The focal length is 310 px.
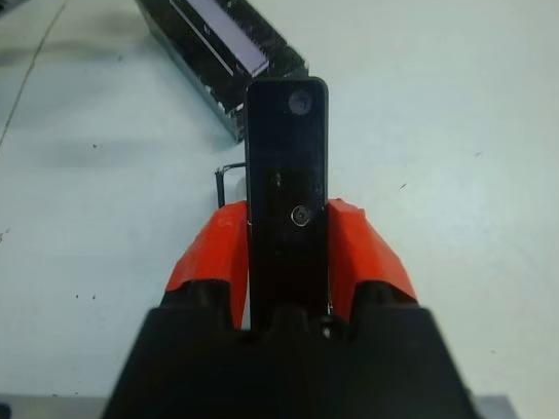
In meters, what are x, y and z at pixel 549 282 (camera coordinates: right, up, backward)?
(0.138, -0.037, -0.150)

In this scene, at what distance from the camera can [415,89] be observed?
7.62 inches

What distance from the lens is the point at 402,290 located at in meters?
0.071

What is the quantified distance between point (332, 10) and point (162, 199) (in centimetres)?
16.9

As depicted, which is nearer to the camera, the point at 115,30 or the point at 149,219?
the point at 149,219

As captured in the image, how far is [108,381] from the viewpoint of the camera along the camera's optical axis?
0.145 meters

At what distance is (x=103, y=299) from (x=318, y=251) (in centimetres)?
12.1

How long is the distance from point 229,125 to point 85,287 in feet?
0.379

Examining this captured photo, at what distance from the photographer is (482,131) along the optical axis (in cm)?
18.2

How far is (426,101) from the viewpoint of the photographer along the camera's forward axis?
0.191 meters

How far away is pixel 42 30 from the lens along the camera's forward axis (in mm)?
223

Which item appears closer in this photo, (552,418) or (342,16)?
(552,418)

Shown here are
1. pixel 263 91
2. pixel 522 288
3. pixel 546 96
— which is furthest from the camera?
pixel 546 96

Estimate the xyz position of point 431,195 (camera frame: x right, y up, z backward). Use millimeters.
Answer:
(84, 8, -169)

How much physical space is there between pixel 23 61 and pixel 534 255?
0.335 metres

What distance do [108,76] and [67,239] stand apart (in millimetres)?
108

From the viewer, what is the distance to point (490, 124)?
18.3 cm

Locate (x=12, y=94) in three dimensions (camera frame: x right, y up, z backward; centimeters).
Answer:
(-17.2, 7.4, -20.5)

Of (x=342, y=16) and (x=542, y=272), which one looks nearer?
(x=542, y=272)

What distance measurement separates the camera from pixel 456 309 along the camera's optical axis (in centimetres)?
14.8

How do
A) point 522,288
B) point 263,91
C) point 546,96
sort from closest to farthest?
point 263,91 → point 522,288 → point 546,96

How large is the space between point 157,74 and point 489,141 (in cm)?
20.7

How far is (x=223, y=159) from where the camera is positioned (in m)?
0.182
